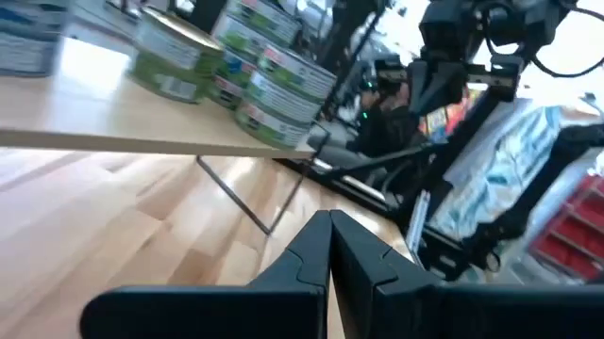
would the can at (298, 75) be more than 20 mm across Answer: yes
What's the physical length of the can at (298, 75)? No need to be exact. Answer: 80 mm
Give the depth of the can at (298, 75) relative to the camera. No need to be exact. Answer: 306 mm
